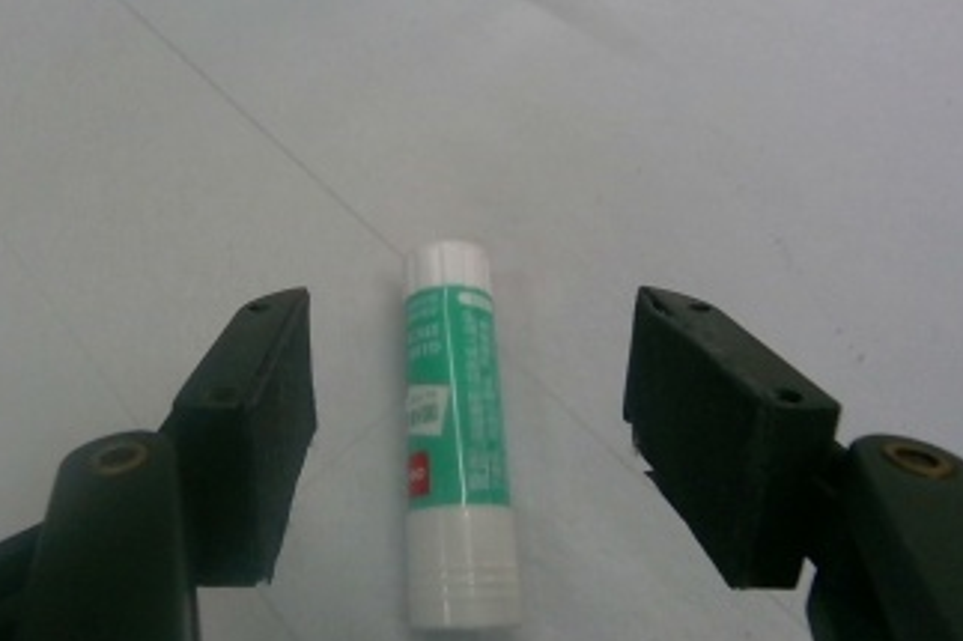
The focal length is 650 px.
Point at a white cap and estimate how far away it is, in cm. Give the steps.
Pixel: (448, 263)
Edges: (406, 268), (486, 265)
Size in pixels = √((486 - 406)² + (268 - 265)²) = 80 px
Real size ≈ 2.2 cm
Depth = focal length · real size / size in pixels = 650 · 2.2 / 80 = 17.9 cm
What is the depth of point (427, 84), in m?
0.236
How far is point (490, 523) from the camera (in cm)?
14.8
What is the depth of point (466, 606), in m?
0.140
